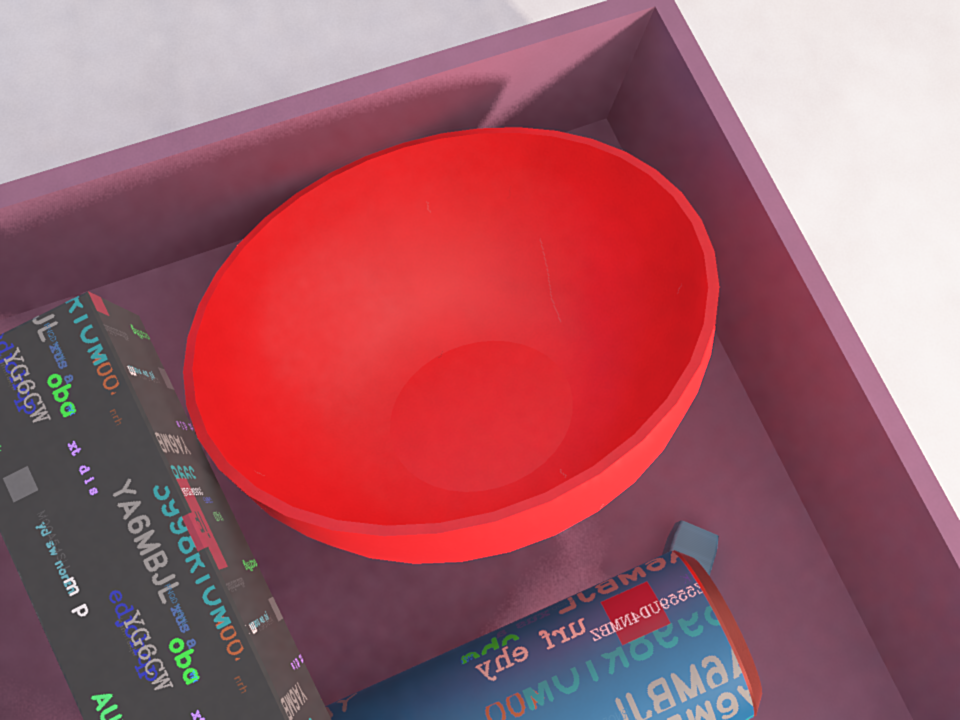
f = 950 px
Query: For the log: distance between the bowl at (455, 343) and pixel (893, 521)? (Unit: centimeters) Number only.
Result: 16.0
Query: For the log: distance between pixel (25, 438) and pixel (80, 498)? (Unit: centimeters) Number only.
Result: 2.1
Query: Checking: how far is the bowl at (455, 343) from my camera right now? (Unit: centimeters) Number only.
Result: 35.3
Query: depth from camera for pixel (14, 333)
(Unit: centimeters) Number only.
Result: 23.8
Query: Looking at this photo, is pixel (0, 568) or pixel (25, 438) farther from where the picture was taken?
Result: pixel (0, 568)
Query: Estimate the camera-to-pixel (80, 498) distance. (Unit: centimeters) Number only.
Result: 23.3
